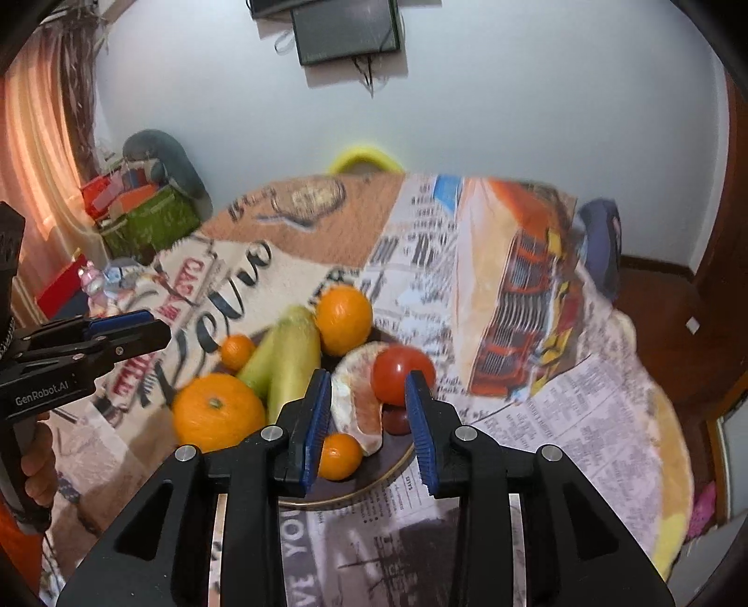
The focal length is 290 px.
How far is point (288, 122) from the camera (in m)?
1.042
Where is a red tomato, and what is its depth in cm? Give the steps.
Pixel: (393, 365)
Edges: (373, 390), (428, 357)
Span in pixels = √((428 − 373)² + (390 − 357)²) = 64 px
Physical span ≈ 4.7 cm
Distance from the camera = focal length × physical span ÷ span in pixels = 290 × 4.7 ÷ 64 = 21.3 cm
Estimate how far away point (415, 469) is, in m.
0.181
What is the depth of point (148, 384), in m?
0.248
